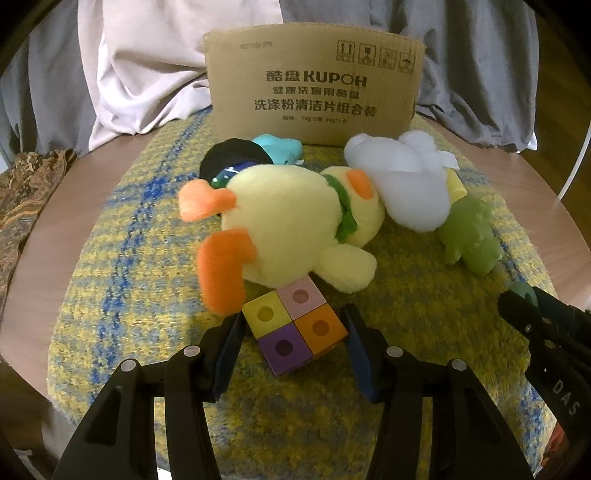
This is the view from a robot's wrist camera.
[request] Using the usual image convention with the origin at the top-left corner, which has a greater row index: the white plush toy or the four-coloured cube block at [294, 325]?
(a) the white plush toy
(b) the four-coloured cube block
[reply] b
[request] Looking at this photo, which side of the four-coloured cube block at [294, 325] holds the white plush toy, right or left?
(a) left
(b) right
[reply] b
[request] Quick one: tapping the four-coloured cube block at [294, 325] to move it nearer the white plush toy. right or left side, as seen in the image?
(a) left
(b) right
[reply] a
